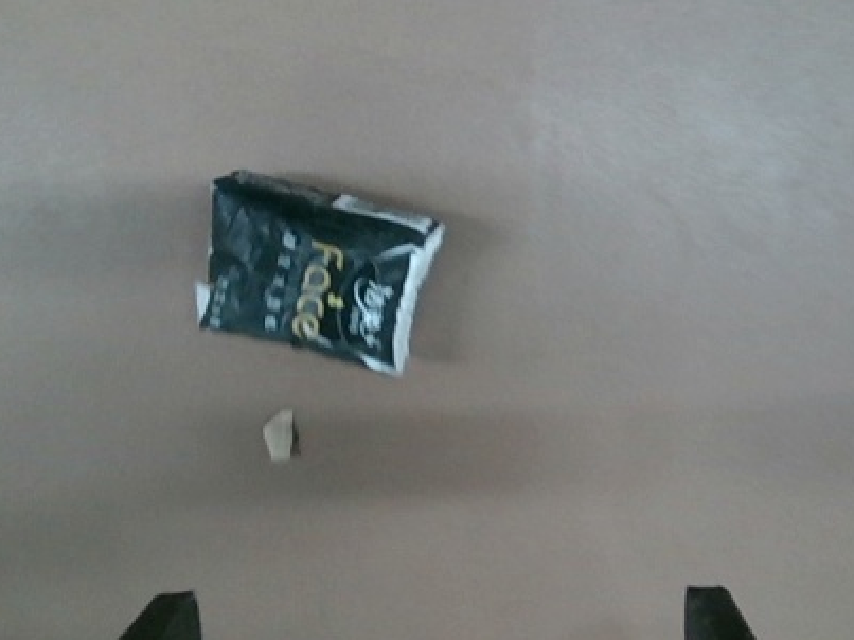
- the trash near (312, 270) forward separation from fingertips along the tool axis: 0.11 m
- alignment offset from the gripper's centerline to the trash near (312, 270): Left by 0.05 m / up by 0.06 m
